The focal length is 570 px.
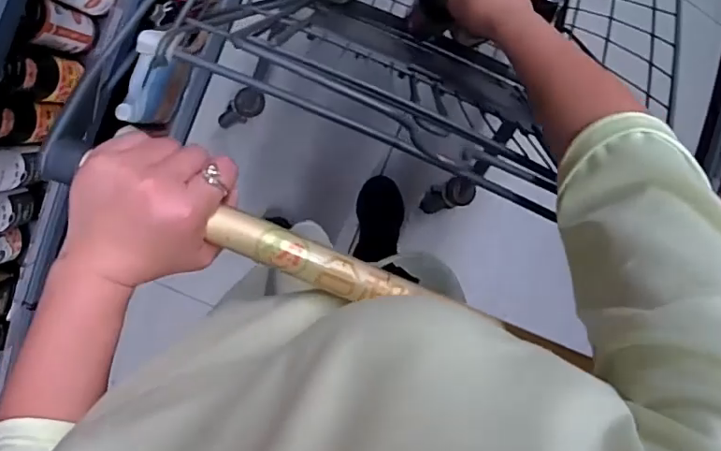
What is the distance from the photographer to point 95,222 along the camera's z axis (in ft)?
1.041

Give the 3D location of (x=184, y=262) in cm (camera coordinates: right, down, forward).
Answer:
(-11.0, 2.4, 34.6)

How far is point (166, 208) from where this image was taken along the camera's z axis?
0.309 metres

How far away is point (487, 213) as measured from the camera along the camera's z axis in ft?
4.305

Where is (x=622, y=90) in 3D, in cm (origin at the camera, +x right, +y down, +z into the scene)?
(18.9, -9.1, 36.7)

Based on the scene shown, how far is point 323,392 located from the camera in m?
0.204

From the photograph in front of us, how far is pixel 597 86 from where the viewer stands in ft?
1.236

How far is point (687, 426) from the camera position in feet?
0.523

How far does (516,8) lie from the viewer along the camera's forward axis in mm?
427

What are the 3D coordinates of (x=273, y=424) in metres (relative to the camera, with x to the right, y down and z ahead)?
(-0.030, 0.073, 0.200)

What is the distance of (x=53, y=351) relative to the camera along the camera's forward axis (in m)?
0.308

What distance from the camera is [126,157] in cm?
31.4
